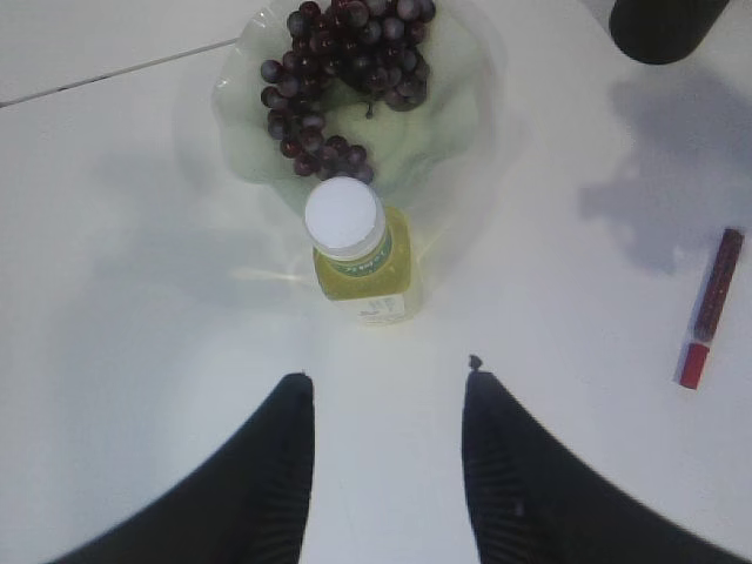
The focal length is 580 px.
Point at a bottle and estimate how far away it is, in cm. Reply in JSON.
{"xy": [364, 263], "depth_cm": 31.5}
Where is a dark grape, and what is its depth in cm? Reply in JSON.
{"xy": [270, 67], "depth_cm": 48.0}
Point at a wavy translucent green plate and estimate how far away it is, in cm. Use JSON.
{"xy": [405, 141], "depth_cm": 51.3}
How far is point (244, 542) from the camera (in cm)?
6.7
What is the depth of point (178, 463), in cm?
47.2
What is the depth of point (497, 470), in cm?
9.1
